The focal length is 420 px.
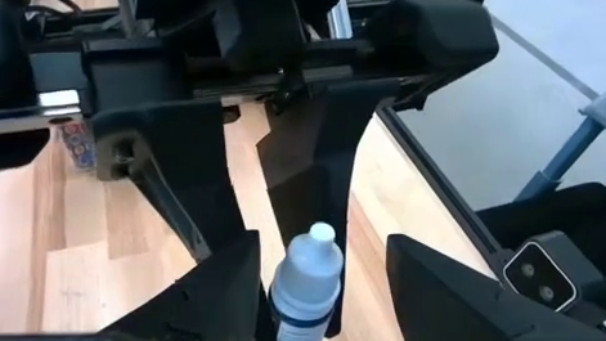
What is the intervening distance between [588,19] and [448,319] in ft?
10.279

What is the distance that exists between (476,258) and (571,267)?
72 mm

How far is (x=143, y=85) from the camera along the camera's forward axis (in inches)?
3.98

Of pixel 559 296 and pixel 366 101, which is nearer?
pixel 366 101

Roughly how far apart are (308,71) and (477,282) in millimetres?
78

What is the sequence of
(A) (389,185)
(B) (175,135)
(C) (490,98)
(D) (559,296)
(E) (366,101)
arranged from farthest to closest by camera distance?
(C) (490,98) > (A) (389,185) > (D) (559,296) > (E) (366,101) > (B) (175,135)

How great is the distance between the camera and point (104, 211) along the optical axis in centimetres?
33.2

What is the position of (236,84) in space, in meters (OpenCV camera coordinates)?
(-0.020, -0.026, 0.124)

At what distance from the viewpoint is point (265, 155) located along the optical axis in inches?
6.22

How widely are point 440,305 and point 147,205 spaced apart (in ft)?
0.997

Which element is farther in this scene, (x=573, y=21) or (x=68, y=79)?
(x=573, y=21)

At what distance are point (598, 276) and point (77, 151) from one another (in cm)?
39.3

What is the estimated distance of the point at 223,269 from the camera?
0.263ft

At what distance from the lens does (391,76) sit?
0.144 meters

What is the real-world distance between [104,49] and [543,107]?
2.146 meters

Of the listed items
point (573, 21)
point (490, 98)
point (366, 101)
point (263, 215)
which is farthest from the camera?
point (573, 21)

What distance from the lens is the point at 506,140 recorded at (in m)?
1.726

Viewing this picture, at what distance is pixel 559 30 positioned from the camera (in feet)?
7.955

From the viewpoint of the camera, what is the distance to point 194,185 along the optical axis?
0.106 meters

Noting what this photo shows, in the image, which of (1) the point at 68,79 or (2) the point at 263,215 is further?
(2) the point at 263,215

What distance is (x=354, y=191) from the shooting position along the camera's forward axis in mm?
367

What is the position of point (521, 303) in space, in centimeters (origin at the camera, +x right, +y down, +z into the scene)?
(3.6, 2.2, 6.9)

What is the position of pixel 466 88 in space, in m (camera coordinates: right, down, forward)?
(0.754, -0.380, 1.961)
